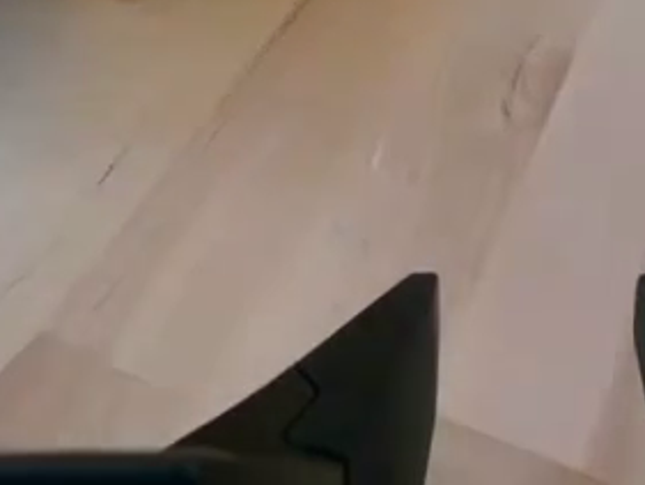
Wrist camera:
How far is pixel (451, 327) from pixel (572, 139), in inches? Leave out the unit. 2.8
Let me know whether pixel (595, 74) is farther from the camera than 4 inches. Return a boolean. true
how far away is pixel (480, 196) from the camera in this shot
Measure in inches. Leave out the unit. 8.1
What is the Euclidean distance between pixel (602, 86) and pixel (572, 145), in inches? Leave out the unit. 1.1
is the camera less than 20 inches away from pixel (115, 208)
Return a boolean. true
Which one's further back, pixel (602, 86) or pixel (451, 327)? pixel (602, 86)
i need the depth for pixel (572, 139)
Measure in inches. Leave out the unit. 8.4
